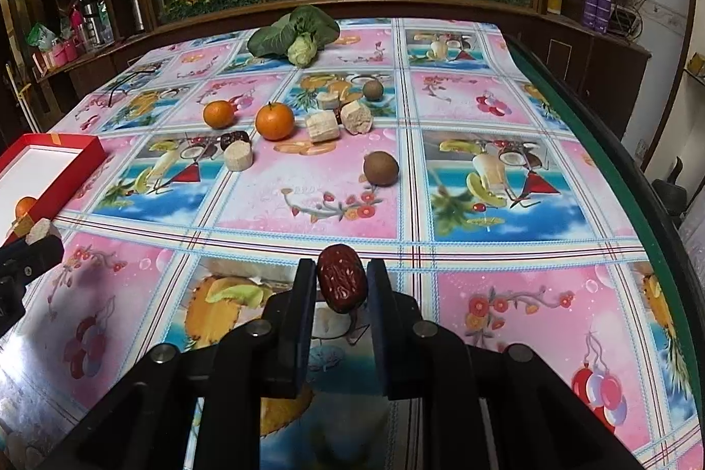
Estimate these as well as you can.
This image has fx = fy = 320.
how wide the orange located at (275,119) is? 0.035 m.
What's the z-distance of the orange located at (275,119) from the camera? 0.262 m.
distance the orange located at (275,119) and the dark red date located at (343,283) 0.187 m.
